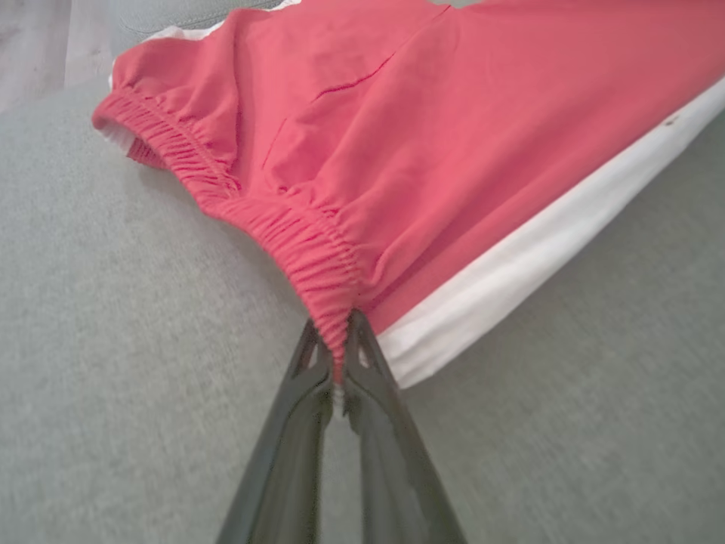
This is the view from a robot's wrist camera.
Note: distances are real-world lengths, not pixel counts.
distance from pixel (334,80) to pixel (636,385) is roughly 17.6 centimeters
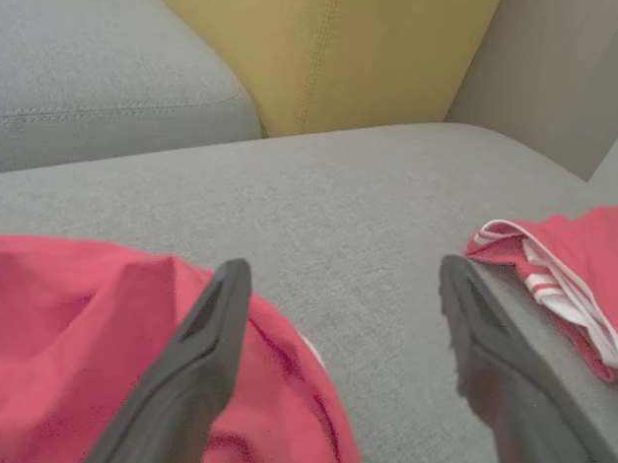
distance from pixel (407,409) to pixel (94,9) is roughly 61.1 centimeters
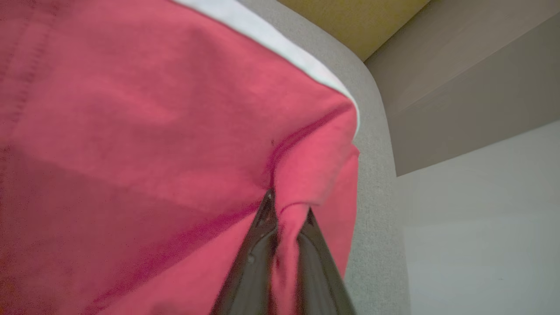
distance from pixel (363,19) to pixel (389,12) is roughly 4.4 centimeters
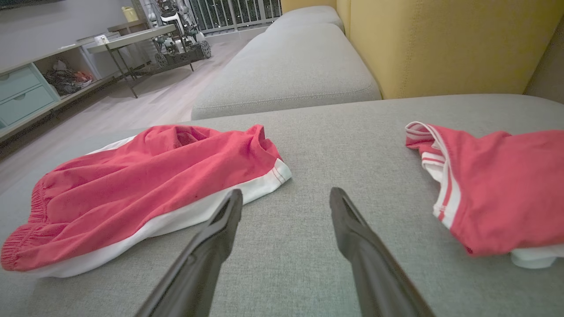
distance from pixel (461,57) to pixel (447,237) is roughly 43.9 centimeters
